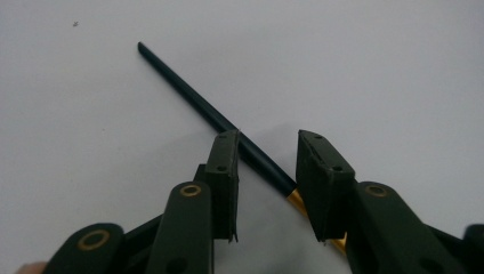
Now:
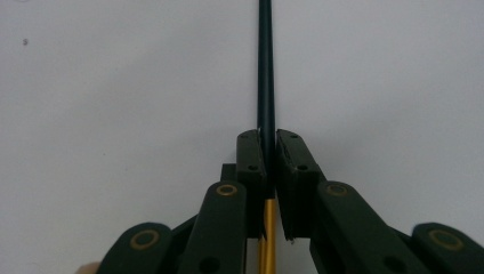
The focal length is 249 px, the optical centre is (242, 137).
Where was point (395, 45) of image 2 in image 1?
[388, 109]
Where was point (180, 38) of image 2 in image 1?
[209, 59]
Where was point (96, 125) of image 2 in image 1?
[107, 106]
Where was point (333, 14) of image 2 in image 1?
[339, 75]
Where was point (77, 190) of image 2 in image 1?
[60, 160]
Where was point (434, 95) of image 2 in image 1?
[421, 157]
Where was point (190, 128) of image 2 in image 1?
[194, 131]
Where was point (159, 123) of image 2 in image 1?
[167, 120]
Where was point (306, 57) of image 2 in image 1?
[312, 100]
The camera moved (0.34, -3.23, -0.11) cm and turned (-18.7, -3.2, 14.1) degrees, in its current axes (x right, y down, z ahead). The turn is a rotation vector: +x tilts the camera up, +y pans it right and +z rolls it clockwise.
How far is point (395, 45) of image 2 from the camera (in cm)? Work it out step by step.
Match in image 1: (388, 109)
Lens distortion: small
Corrected for the turn = (388, 109) rotated by (18.7, 3.2, -14.1) degrees = (403, -27)
Shift in y = -27 - 45 = -72 px
Pixels from centre = -27 - 137 = -164 px
Depth = (focal length * move down - pixels from centre * move ahead) / shift = (249 * (-3.23) - (-164) * (-0.11)) / (-72) = (-804.27 - 18.04) / (-72) = -822.31 / (-72) = 11.4 cm
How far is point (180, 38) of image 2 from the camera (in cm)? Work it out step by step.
Match in image 1: (209, 59)
Lens distortion: small
Corrected for the turn = (209, 59) rotated by (18.7, 3.2, -14.1) degrees = (187, -31)
Shift in y = -31 - 38 = -69 px
Pixels from centre = -31 - 137 = -168 px
Depth = (focal length * move down - pixels from centre * move ahead) / shift = (249 * (-3.23) - (-168) * (-0.11)) / (-69) = (-804.27 - 18.48) / (-69) = -822.75 / (-69) = 11.9 cm
